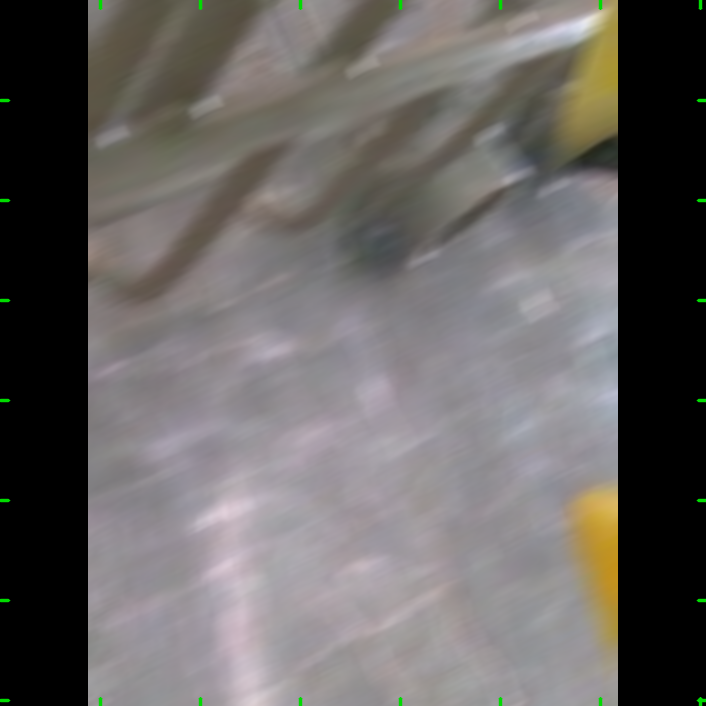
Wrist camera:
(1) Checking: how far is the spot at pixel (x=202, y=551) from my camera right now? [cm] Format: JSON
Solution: {"value_cm": 14.7}
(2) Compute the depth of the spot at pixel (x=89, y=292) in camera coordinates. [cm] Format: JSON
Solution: {"value_cm": 15.8}
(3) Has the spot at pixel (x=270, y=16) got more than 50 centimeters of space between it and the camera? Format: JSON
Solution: {"value": false}
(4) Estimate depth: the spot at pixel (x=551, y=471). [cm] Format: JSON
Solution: {"value_cm": 19.7}
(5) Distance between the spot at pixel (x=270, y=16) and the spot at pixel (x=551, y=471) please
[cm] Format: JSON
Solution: {"value_cm": 11.5}
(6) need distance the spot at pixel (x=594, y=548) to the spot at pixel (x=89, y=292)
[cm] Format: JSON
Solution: {"value_cm": 9.9}
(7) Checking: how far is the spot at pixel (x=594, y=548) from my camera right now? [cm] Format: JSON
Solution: {"value_cm": 8.7}
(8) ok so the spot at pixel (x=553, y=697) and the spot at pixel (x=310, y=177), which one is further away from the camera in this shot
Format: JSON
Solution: {"value": "spot at pixel (x=310, y=177)"}
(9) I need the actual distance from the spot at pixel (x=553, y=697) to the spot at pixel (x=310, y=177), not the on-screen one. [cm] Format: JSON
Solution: {"value_cm": 10.7}
